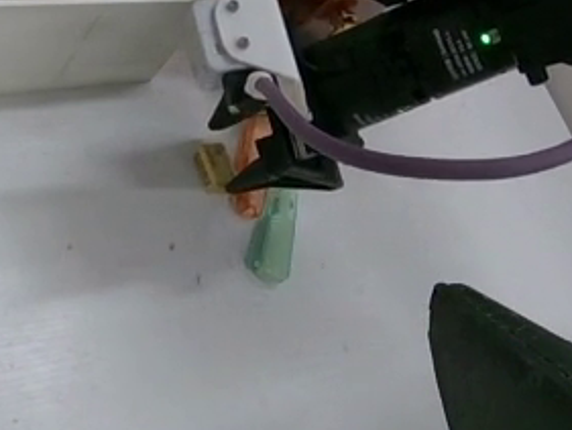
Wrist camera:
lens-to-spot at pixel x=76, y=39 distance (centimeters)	45.8
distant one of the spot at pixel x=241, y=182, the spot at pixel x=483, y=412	spot at pixel x=241, y=182
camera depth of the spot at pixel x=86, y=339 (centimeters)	43.8
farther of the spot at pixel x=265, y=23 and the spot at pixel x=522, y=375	spot at pixel x=265, y=23
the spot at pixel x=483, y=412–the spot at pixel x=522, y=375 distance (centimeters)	1.9
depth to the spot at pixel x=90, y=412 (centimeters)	42.0
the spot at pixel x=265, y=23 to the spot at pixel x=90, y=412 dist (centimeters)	22.3
